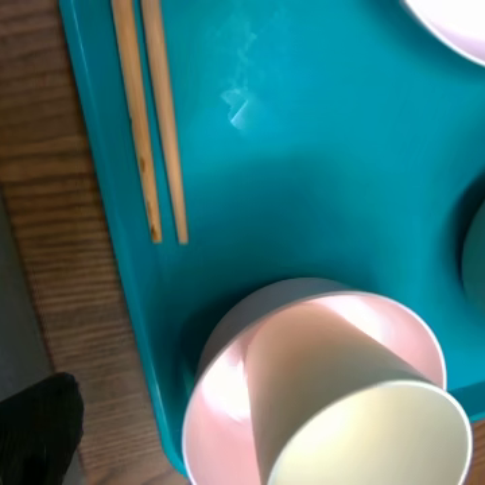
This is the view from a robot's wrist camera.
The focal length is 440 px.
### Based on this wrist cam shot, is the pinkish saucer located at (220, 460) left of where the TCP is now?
Yes

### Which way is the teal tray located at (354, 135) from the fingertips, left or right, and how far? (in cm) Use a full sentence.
With respect to the gripper tips, the lateral displacement of the teal tray is 3.0 centimeters right.

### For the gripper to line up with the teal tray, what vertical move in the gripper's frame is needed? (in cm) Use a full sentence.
Viewed through the wrist-mounted camera, the teal tray is displaced vertically from the gripper's boresight by 2.7 centimeters up.

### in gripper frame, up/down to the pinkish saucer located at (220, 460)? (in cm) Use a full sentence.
The tool-frame vertical offset from the gripper line to the pinkish saucer located at (220, 460) comes out to 9.8 centimeters down.

